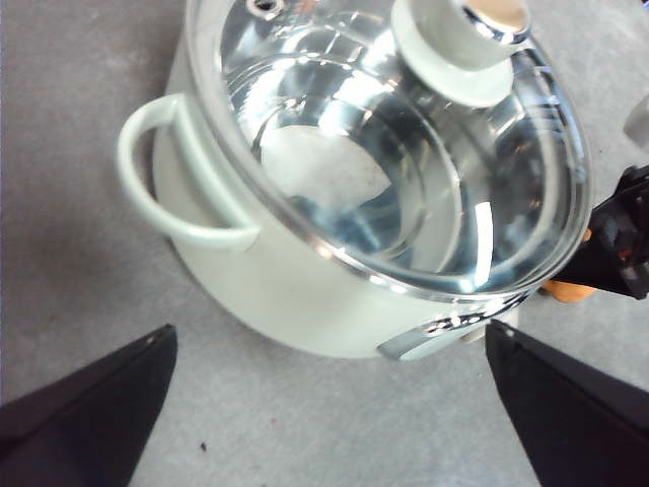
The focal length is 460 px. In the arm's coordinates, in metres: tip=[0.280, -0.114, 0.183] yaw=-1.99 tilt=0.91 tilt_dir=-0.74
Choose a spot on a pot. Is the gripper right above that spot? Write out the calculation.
Pot: at (275, 285)
Spot straight below the gripper: (223, 419)
Gap right in the picture ≈ 0.003 m
Gap up in the picture ≈ 0.048 m
Picture right, in the arm's axes = (cos(yaw), sin(yaw)) = (cos(-1.99), sin(-1.99)) = (-0.407, -0.913)
Picture up, in the arm's axes = (-sin(yaw), cos(yaw)) = (0.913, -0.407)
Move = gap right × picture right + gap up × picture up = 0.003 × (-0.407, -0.913) + 0.048 × (0.913, -0.407) = (0.043, -0.022) m
Target = tip + move = (0.280, -0.114) + (0.043, -0.022) = (0.323, -0.136) m
Distance to move = √(0.043² + (-0.022)²) = 0.048 m
Lined up (within 0.02 m)? 0.048 ≥ 0.02, so no
